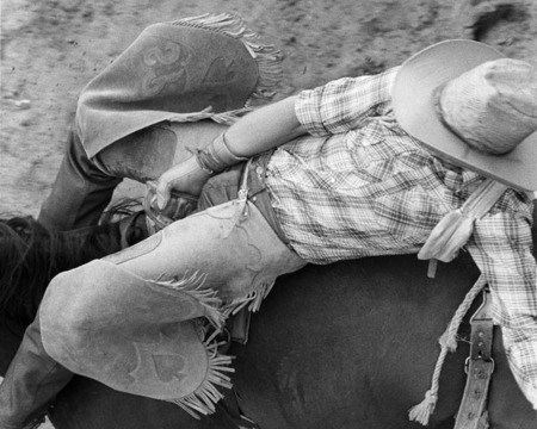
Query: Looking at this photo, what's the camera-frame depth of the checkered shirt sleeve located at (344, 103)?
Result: 3.06m
